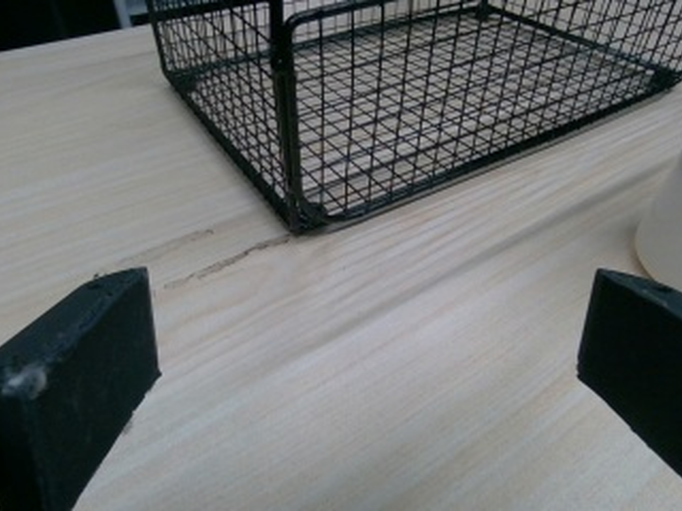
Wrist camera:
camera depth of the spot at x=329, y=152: 0.271 meters.
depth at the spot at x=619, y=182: 0.258 meters.
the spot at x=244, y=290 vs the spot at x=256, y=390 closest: The spot at x=256, y=390.
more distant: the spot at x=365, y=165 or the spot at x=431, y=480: The spot at x=365, y=165.
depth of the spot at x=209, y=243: 0.217 meters.
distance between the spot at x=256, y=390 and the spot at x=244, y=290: 0.048 meters.
